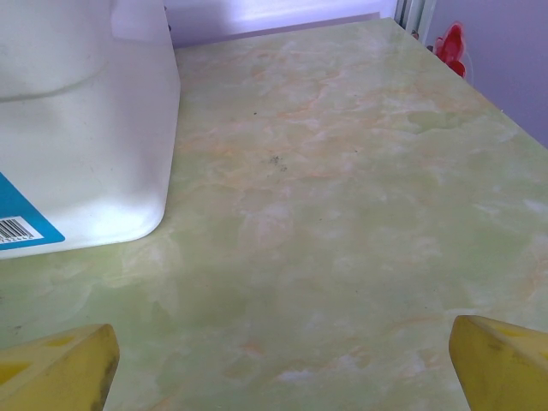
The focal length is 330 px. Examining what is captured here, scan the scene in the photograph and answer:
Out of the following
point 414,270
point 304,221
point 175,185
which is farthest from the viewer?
point 175,185

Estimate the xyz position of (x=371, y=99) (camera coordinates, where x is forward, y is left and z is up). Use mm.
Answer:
(288, -82, 92)

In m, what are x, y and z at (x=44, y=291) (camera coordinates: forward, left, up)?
(0.181, 0.128, -0.047)

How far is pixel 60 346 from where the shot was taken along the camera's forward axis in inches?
3.02

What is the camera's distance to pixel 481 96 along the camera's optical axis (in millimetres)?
284

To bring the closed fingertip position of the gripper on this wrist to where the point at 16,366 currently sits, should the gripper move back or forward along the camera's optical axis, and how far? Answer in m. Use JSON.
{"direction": "back", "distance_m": 0.022}

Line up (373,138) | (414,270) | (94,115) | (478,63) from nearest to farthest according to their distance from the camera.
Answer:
1. (94,115)
2. (414,270)
3. (373,138)
4. (478,63)

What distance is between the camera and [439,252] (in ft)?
0.604

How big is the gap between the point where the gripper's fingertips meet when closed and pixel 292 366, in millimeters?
67

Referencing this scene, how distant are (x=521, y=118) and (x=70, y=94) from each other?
36.9 centimetres

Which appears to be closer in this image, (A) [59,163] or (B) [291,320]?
(A) [59,163]

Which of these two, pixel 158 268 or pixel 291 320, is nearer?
pixel 291 320

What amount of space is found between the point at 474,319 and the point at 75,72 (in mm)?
148

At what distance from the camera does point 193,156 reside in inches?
9.83

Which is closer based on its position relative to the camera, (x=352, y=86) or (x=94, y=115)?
(x=94, y=115)

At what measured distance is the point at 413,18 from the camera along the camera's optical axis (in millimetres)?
414

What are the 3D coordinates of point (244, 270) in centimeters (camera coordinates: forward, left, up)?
(18.3, 1.8, -3.5)

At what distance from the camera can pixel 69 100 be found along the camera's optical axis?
12.1 cm

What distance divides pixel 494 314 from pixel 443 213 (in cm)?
6.4

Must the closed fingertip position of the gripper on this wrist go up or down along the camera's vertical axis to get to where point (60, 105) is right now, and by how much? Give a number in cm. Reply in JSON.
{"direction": "up", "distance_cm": 7.3}

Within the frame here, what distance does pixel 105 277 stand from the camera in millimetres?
185

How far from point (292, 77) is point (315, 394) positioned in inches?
10.72

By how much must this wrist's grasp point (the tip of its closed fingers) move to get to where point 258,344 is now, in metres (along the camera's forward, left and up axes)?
(0.063, 0.010, -0.029)

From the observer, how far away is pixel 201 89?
1.034ft

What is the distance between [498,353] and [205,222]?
164 millimetres

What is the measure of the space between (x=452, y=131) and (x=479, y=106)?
46 mm

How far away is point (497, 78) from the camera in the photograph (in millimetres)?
339
